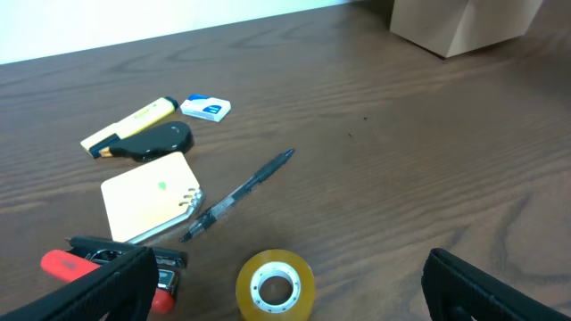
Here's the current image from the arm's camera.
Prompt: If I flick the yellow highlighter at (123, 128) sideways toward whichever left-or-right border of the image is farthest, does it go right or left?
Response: Right.

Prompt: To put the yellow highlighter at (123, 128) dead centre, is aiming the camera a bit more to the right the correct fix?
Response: No.

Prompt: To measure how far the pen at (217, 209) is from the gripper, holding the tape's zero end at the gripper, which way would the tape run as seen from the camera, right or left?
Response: Left.

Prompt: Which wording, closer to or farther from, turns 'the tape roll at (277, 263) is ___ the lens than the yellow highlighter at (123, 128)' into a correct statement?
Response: Closer to.

